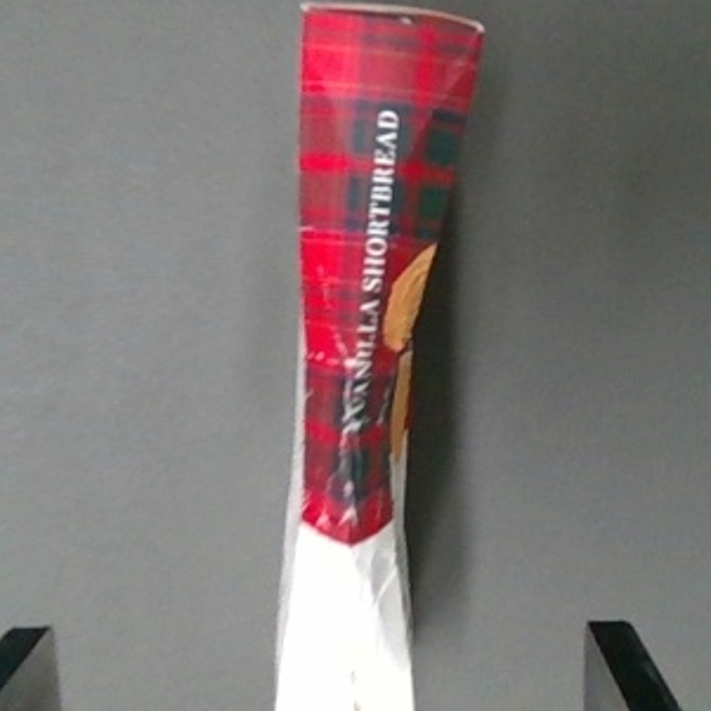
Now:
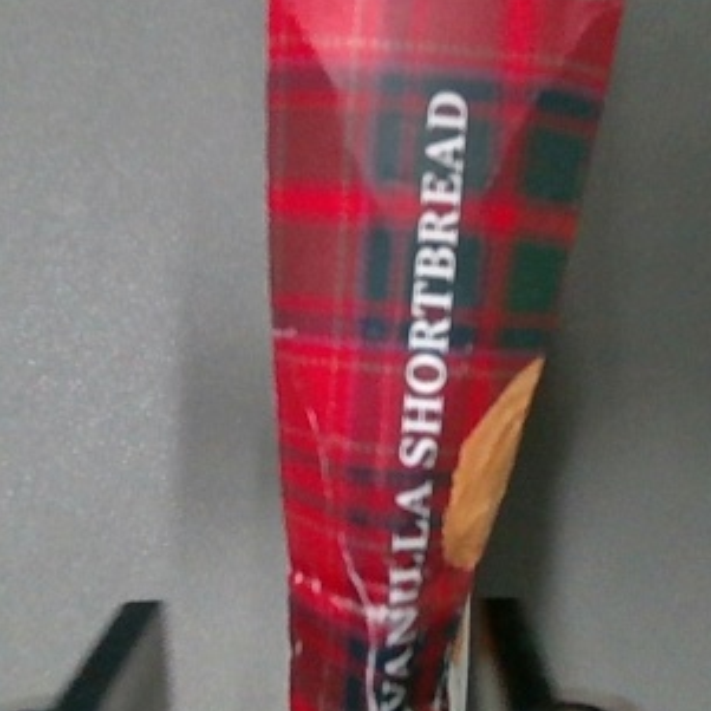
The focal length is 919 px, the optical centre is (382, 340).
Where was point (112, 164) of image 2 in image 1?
[172, 140]
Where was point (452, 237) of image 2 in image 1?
[390, 181]
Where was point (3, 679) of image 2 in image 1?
[89, 491]
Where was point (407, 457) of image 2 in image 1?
[366, 286]
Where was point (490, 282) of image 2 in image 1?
[408, 203]
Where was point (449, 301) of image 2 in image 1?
[388, 212]
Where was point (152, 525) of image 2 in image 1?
[194, 386]
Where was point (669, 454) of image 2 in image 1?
[543, 342]
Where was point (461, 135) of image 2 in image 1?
[395, 132]
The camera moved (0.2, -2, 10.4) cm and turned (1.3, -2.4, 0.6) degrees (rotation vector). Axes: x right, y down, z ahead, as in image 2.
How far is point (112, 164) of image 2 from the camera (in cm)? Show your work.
In image 1: (172, 140)
Lens distortion: small
With the camera's turn undone = (172, 140) rotated by (-1.3, 2.4, -0.6) degrees = (211, 165)
Parallax in x = 211 − 112 = 99 px
Pixels from centre = 211 − 382 = -171 px
Depth = (focal length × move right − pixels from centre × move ahead) ÷ parallax = (919 × 0.2 − (-171) × 10.4) ÷ 99 = (183.8 − (-1778.4)) ÷ 99 = 1962.2 ÷ 99 = 19.8 cm
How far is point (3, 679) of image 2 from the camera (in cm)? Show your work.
In image 1: (89, 491)
Lens distortion: small
With the camera's turn undone = (89, 491) rotated by (-1.3, 2.4, -0.6) degrees = (131, 513)
Parallax in y = 513 − 679 = -166 px
Pixels from centre = 513 − 340 = 173 px
Depth = (focal length × move down − pixels from centre × move ahead) ÷ parallax = (919 × (-2) − 173 × 10.4) ÷ (-166) = (-1838 − 1799.2) ÷ (-166) = -3637.2 ÷ (-166) = 21.9 cm
